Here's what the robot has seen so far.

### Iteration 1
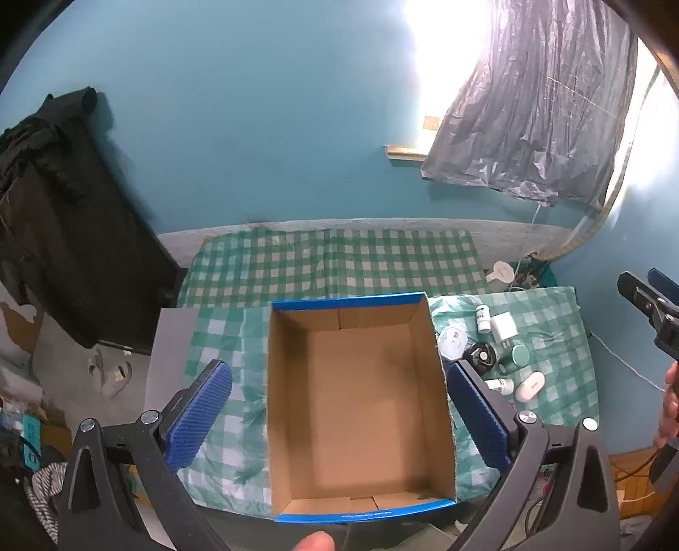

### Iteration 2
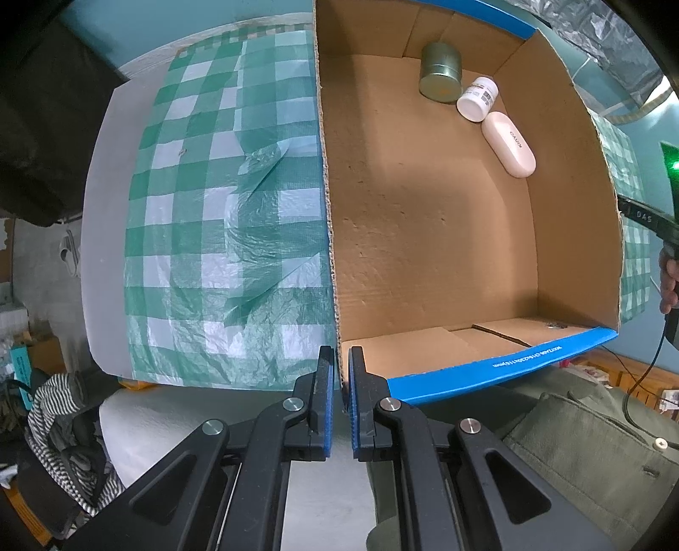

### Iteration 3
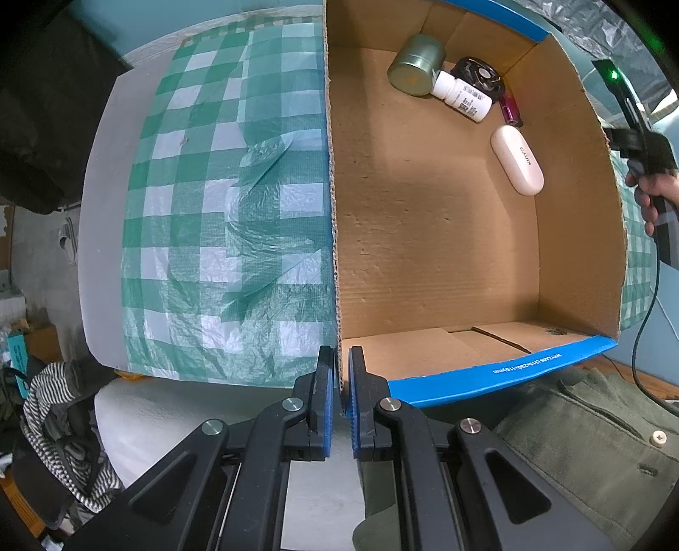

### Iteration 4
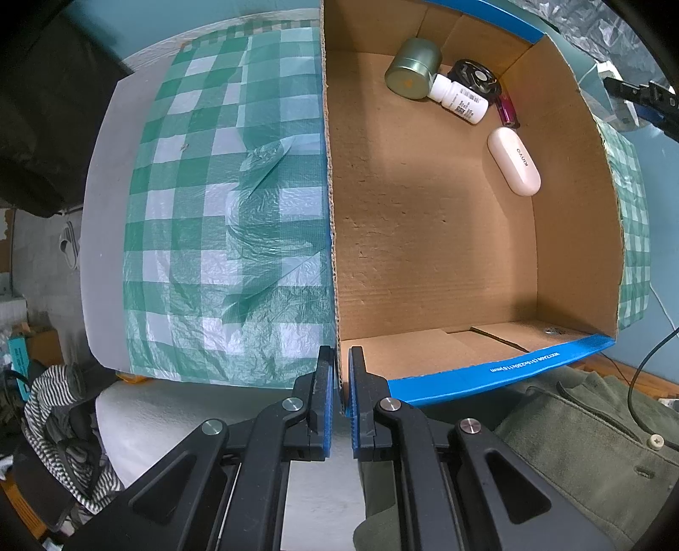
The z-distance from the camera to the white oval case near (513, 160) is 7.3 in.
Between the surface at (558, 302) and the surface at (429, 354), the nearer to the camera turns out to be the surface at (429, 354).
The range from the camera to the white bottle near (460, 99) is 6.9 in.
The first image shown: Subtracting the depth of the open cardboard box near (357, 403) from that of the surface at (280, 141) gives 11.9 in.
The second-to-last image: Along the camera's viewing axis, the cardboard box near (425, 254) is 8.2 in out.
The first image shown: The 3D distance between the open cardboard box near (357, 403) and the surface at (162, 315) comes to 17.3 in.
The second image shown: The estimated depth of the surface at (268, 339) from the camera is 8.3 in.
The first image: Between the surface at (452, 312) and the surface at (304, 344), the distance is 11.2 in.
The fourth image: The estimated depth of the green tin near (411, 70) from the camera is 6.2 in.
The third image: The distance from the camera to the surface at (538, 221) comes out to 8.2 in.
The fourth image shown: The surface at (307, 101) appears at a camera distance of 7.8 in.
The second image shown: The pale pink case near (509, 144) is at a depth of 7.2 in.
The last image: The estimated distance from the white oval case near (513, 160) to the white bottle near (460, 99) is 3.0 in.
